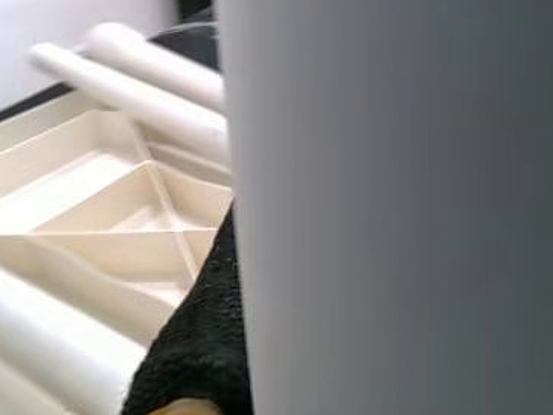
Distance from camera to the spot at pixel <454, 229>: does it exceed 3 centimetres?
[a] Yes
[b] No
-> a
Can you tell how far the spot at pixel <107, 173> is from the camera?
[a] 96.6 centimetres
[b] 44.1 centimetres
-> b
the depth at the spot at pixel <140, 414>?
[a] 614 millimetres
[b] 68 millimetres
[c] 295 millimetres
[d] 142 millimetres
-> b
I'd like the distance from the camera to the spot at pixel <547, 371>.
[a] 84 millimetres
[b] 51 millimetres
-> b
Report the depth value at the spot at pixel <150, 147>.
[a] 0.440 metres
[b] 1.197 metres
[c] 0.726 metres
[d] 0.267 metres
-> a
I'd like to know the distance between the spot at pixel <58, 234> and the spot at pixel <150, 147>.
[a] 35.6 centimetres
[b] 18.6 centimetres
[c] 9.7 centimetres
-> c
